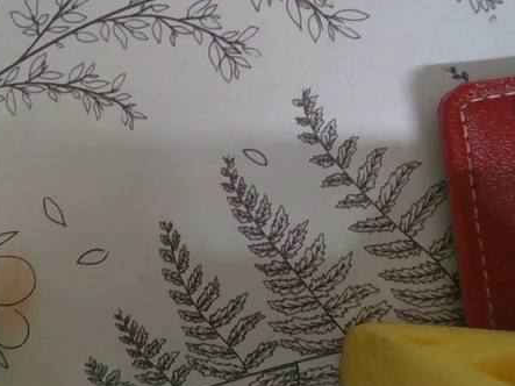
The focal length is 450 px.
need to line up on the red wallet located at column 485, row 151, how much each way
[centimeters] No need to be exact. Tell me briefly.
The offset is 5 cm to the right and 4 cm up.
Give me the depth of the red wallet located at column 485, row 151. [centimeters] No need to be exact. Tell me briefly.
It's roughly 8 cm from the lens.
